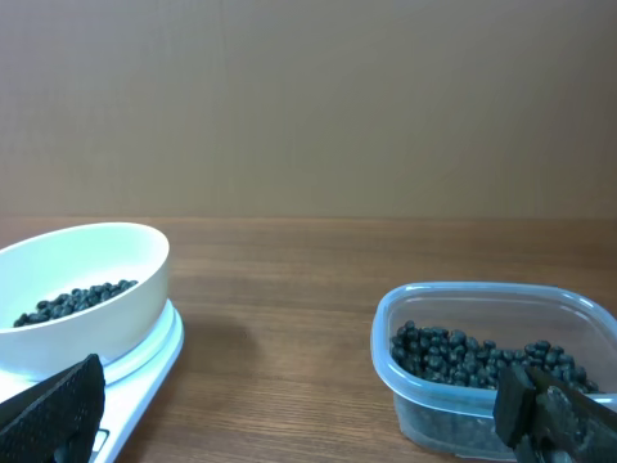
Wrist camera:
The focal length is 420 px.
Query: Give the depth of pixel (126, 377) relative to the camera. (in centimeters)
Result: Close to 32.4 cm.
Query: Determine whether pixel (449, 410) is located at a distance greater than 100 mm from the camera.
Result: Yes
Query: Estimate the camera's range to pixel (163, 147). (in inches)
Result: About 25.0 in from the camera.
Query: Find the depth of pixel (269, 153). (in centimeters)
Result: I'd say 61.3 cm.
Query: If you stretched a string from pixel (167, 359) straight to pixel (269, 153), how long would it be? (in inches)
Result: Around 13.8 in, point to point.
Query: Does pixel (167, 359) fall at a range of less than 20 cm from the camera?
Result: No
